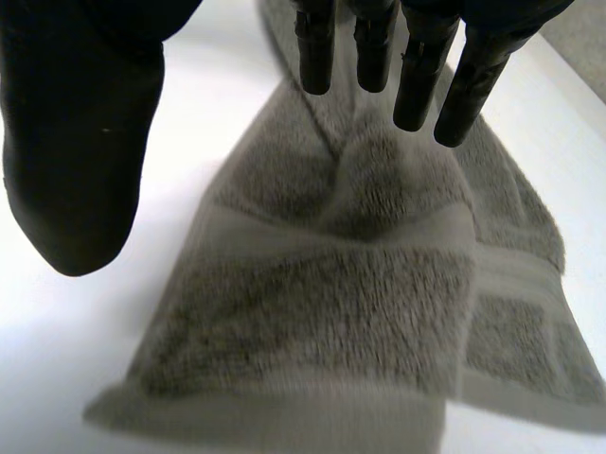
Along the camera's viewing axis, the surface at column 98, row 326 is 19cm out.
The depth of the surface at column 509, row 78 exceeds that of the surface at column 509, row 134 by 9cm.
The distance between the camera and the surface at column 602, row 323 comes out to 29cm.
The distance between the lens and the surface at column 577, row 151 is 45cm.
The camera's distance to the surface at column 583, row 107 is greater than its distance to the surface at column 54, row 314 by 38cm.
